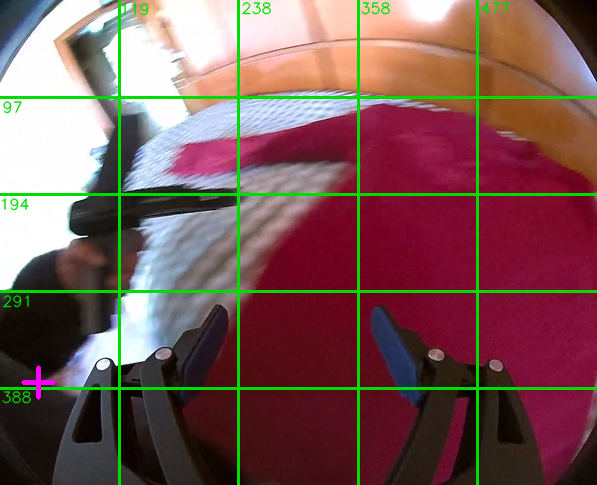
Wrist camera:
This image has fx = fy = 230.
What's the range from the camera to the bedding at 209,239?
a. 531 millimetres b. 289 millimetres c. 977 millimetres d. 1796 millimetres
b.
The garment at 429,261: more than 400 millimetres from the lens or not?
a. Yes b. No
b.
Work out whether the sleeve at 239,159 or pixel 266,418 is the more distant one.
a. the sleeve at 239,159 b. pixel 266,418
a.
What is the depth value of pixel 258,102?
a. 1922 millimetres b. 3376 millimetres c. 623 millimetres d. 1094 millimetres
c.
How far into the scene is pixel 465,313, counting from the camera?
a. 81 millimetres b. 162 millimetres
b.
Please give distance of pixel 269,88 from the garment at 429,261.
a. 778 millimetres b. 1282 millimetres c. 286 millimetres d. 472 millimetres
a.
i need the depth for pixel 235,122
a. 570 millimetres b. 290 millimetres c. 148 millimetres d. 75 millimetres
a.
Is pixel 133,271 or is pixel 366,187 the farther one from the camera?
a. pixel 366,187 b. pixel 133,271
a.
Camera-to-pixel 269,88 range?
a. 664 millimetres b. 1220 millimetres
a.
